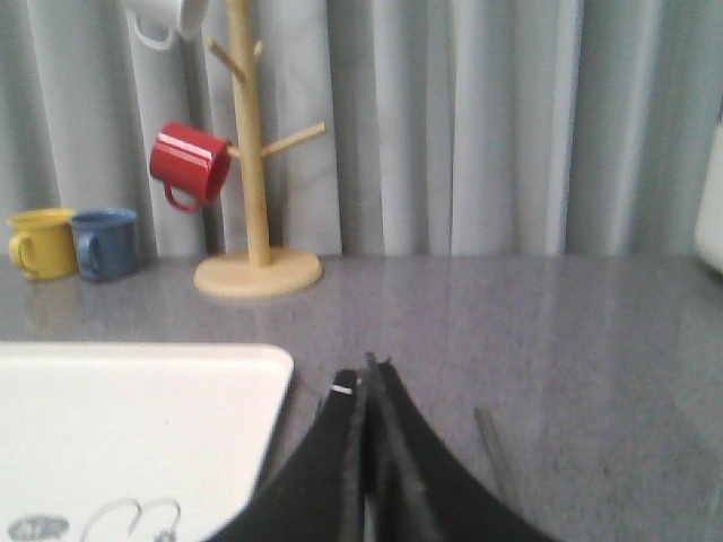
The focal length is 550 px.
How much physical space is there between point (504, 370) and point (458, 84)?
0.363 m

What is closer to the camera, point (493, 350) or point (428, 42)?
point (493, 350)

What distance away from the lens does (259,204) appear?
2.089ft

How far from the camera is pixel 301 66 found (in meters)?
0.662

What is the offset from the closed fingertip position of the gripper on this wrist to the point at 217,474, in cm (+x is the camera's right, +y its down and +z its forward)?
(-8.6, 9.6, 21.4)

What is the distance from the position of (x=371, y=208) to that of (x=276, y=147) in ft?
0.551

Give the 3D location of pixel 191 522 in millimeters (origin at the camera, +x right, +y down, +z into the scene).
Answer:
(-88, 139, 295)

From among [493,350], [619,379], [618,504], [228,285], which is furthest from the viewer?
[228,285]

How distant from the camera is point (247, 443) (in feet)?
1.173

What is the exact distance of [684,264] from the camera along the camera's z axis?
0.678 metres

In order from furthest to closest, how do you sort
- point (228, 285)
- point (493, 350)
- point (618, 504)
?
point (228, 285)
point (493, 350)
point (618, 504)

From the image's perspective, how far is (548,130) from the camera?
0.678 metres

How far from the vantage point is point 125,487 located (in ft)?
1.056

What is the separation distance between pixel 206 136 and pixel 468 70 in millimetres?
310

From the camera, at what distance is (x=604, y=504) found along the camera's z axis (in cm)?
30.3

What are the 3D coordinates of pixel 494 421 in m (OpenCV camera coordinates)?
(0.092, 0.110, 0.377)

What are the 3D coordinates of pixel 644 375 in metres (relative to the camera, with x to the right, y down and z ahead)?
(0.219, 0.090, 0.430)

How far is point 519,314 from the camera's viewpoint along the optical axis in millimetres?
546

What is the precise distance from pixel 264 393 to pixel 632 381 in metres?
0.276

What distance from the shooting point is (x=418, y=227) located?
0.727 meters

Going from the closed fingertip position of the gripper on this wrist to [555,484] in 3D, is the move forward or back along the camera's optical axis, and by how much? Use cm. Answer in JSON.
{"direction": "forward", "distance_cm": 20.2}

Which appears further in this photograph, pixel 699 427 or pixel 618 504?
pixel 699 427

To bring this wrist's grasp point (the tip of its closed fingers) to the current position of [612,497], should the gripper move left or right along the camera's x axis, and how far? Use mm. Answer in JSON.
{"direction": "right", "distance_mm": 137}

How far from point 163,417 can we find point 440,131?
467 millimetres

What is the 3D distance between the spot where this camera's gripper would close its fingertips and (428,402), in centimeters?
29.8

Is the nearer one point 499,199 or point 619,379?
point 619,379

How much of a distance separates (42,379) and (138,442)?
13.4cm
